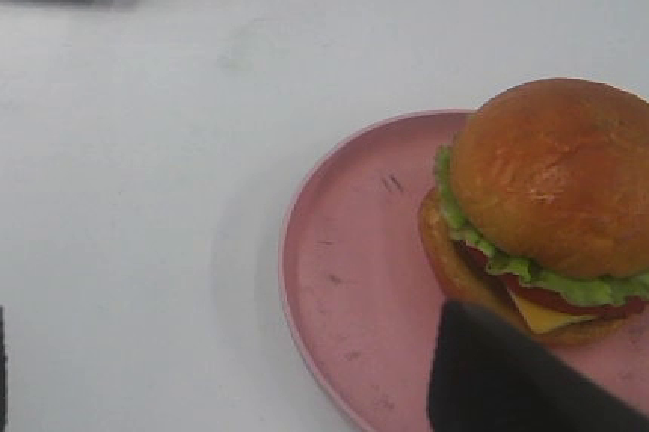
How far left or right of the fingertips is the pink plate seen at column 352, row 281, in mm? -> 73 mm right
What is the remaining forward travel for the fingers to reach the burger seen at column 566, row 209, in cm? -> approximately 16 cm
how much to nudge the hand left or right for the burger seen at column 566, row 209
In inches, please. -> 5 in right
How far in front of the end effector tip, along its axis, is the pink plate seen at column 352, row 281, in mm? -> approximately 234 mm
